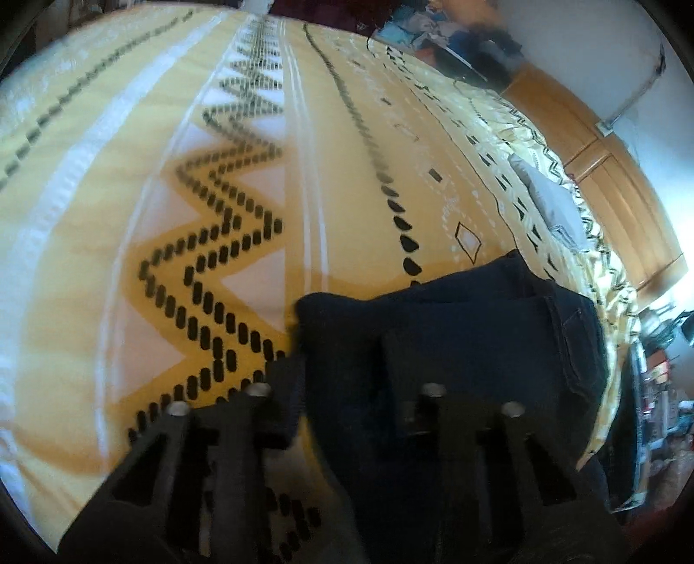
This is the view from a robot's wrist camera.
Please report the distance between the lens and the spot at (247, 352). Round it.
Around 0.10m.
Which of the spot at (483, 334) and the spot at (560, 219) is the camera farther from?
The spot at (560, 219) is further away.
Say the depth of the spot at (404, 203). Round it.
About 0.21m.
